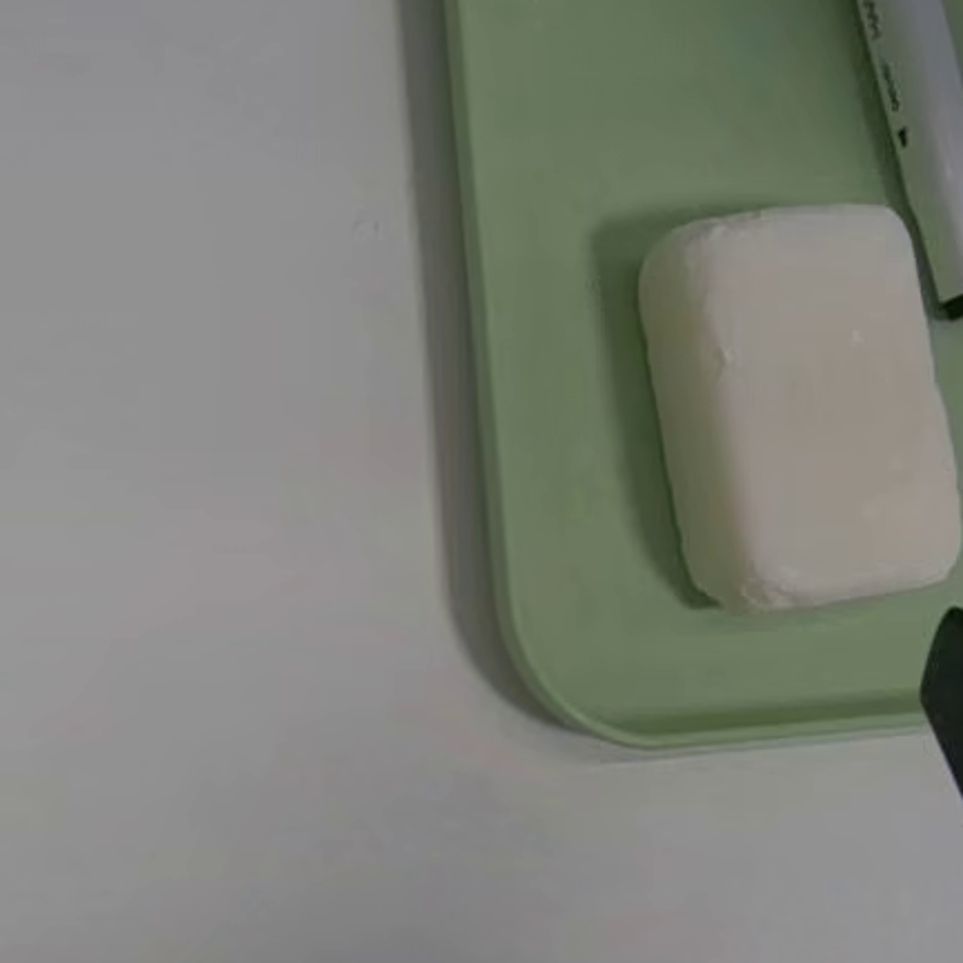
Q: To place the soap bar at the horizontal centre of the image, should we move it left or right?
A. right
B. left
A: B.
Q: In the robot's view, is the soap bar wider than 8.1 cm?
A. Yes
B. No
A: B.
